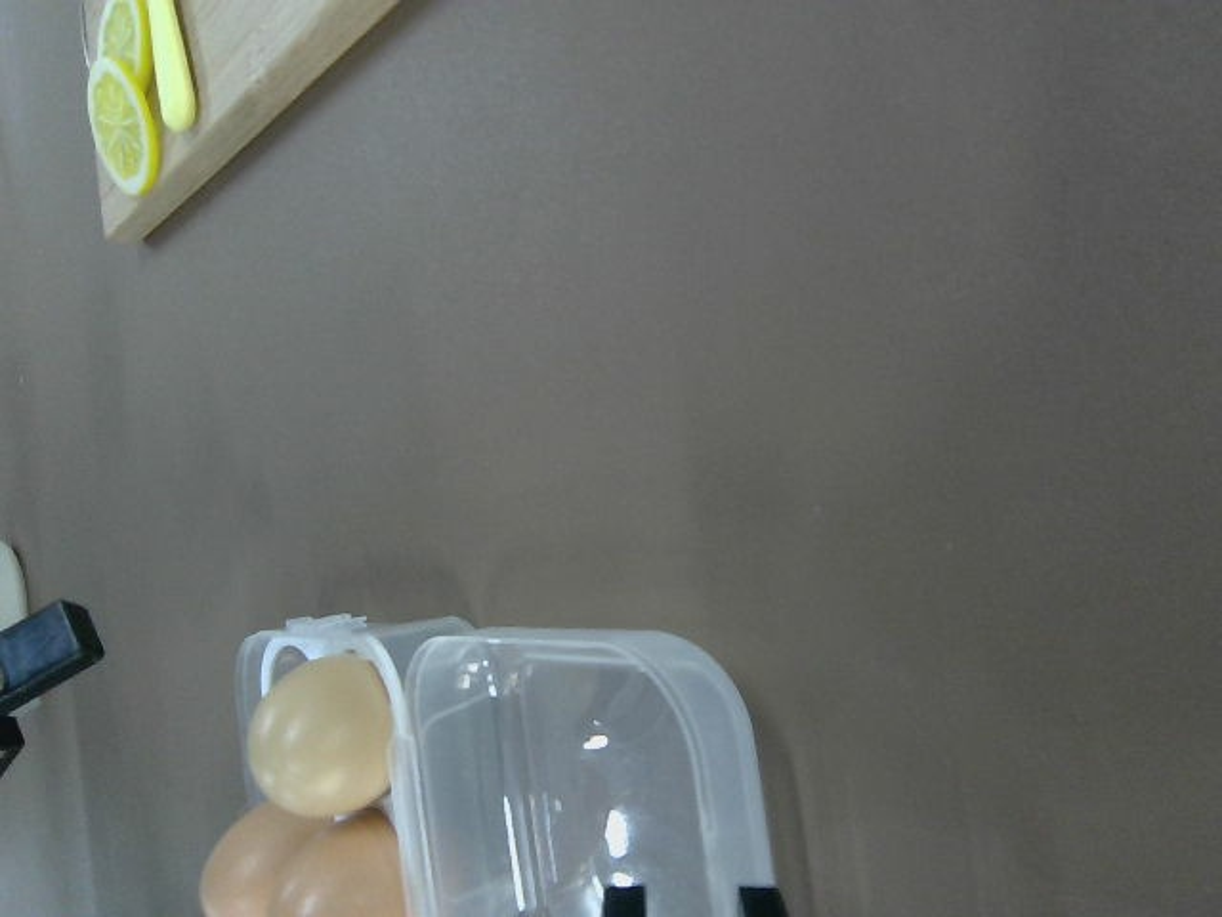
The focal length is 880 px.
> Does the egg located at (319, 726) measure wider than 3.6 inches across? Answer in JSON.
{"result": false}
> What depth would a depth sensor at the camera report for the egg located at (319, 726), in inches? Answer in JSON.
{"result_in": 9.0}
